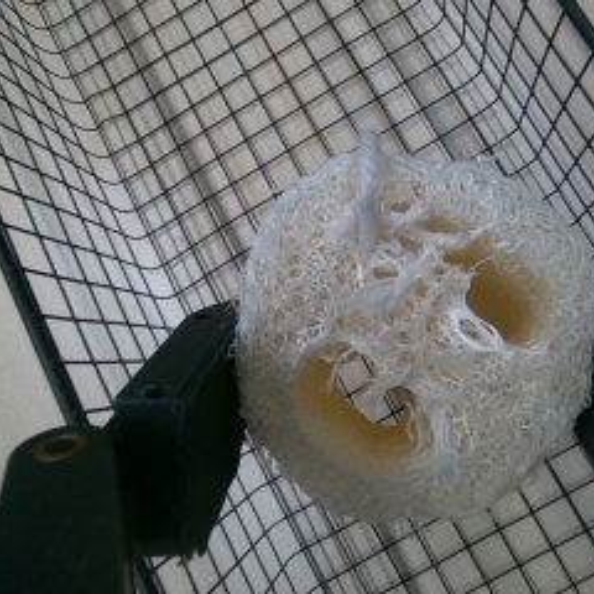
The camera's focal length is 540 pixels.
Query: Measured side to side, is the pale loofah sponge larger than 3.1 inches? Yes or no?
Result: No.
